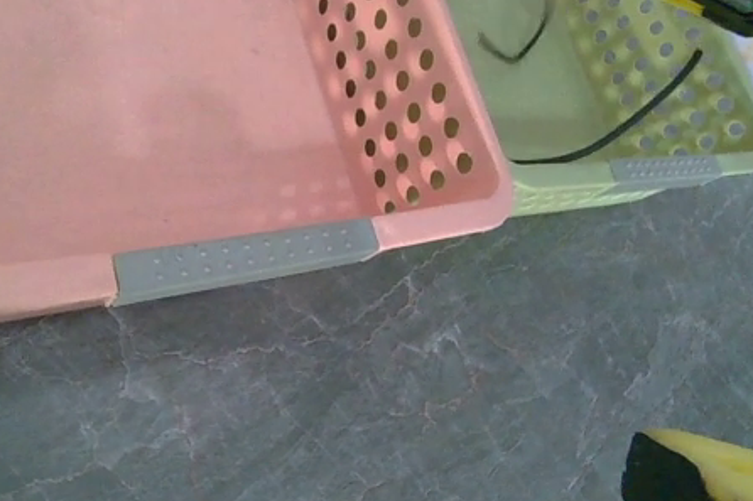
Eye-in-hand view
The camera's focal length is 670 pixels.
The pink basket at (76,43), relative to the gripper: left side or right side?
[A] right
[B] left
B
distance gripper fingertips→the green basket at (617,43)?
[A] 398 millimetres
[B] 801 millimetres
A
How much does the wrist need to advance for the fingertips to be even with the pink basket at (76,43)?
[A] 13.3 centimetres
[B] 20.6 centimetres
B
